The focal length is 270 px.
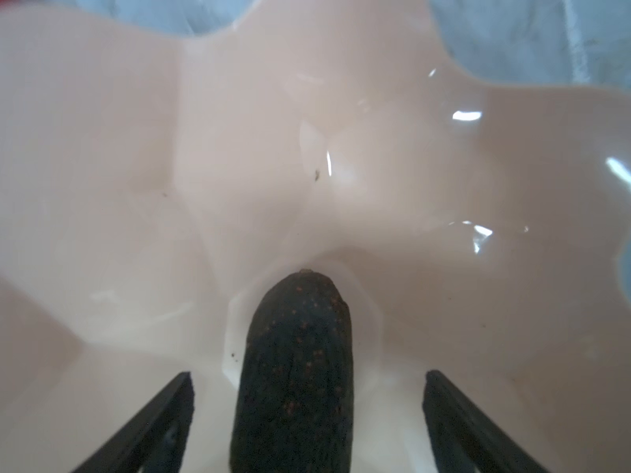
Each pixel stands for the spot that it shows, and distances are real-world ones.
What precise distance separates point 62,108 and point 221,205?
56 millimetres

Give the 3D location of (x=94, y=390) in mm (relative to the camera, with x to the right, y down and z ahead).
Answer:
(-86, 56, 102)

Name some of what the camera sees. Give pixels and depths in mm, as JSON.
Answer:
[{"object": "blackish avocado", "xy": [297, 323], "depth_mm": 94}]

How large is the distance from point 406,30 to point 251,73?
0.05 m

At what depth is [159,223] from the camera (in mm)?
107

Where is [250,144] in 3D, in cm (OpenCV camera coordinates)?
(-2.6, -3.4, 10.5)

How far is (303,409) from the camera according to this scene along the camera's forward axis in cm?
8.8

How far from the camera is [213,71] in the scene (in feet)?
0.29

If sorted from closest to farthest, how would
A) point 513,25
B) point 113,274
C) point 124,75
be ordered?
point 124,75, point 113,274, point 513,25

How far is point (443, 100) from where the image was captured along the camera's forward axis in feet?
0.31

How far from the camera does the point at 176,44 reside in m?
0.08

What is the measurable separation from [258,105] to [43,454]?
0.452 feet

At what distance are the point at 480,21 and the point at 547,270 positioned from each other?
13.1 centimetres

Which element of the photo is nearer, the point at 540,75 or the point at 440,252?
the point at 440,252

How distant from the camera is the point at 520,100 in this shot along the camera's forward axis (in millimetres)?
89

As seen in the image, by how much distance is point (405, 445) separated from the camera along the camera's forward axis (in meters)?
0.13

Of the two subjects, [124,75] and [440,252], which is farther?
[440,252]

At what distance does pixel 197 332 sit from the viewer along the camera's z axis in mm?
125
